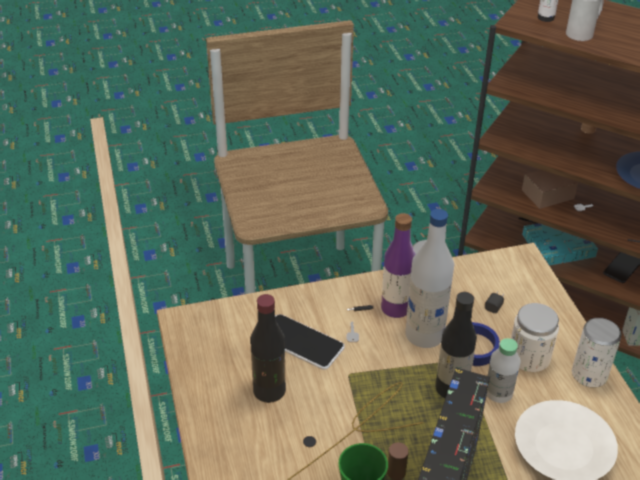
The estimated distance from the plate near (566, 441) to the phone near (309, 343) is 0.50 m.
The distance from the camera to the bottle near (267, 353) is 1.61 m.
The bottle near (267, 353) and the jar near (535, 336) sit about 0.49 m from each other.
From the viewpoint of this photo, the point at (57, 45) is 4.24 m away.
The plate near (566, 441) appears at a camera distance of 1.63 m.
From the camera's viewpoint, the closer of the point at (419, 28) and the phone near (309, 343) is the phone near (309, 343).
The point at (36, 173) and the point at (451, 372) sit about 2.33 m from each other.
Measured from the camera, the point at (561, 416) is 1.67 m away.
